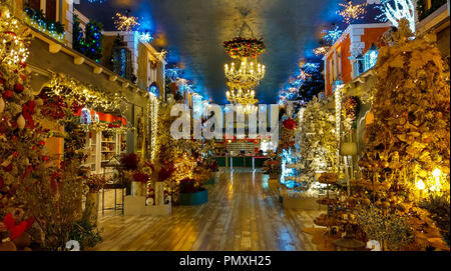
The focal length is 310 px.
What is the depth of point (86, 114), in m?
6.262
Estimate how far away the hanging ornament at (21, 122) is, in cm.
316.4
